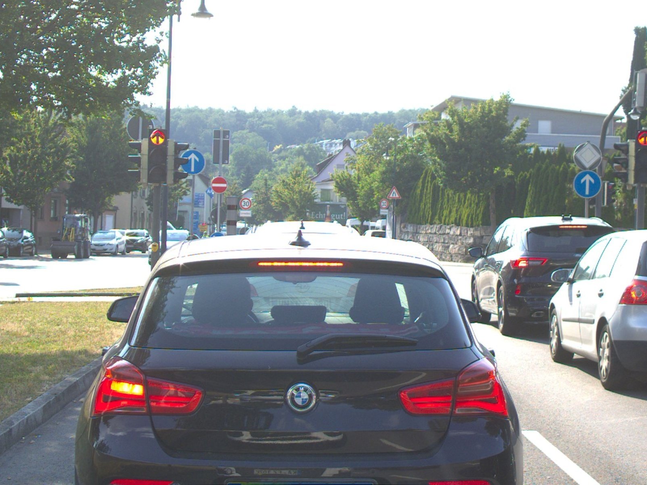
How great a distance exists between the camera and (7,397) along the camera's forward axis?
425 inches

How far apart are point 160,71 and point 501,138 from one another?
45430mm

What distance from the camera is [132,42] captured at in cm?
1680

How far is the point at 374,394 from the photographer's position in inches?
192

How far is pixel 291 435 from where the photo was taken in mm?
4849

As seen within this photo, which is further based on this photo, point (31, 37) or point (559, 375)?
point (31, 37)

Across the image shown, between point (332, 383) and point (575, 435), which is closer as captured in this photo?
point (332, 383)

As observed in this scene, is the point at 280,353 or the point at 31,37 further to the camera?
the point at 31,37

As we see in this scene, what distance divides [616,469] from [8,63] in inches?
365

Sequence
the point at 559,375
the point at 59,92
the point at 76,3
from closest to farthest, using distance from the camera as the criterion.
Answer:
the point at 559,375 < the point at 76,3 < the point at 59,92

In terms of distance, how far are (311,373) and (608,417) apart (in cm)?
659

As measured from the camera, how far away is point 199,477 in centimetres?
476

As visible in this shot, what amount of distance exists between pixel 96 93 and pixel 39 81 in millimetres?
1116

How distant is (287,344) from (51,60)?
11806mm

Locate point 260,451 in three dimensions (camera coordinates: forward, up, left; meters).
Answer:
(4.80, -0.72, 0.22)

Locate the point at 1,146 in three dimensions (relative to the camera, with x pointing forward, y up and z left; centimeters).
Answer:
(6217, 428, 1450)

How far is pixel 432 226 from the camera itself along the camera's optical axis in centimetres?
7833

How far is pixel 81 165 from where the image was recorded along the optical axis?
257 feet

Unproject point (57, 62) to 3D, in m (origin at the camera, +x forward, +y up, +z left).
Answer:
(18.58, 2.41, 3.58)

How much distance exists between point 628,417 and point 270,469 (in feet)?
21.7

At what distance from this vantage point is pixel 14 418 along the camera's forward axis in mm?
9745

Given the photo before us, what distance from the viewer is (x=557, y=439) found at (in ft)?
32.4

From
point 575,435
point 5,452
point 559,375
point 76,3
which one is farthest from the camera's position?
point 76,3
